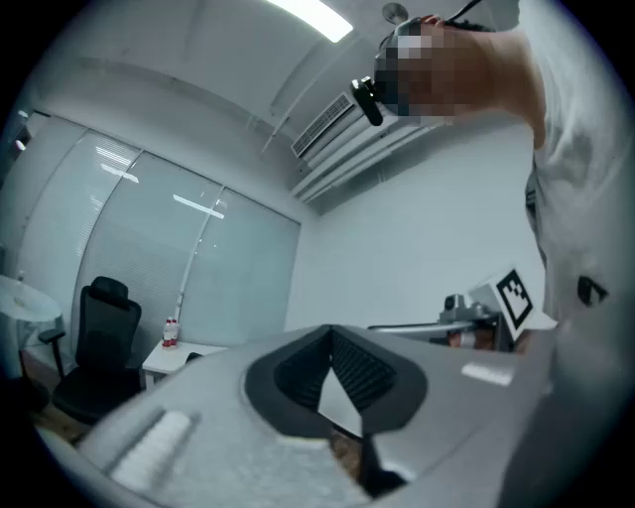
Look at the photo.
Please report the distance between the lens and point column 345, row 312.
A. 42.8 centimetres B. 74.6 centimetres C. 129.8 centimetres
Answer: C
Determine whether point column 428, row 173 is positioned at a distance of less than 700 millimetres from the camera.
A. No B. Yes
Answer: A
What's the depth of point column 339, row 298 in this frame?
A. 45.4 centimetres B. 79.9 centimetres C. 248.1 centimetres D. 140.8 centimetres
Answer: D
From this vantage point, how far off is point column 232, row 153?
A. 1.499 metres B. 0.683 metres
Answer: A
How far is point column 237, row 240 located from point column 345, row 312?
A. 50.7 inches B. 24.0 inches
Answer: A
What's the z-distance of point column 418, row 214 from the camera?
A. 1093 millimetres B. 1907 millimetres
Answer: A
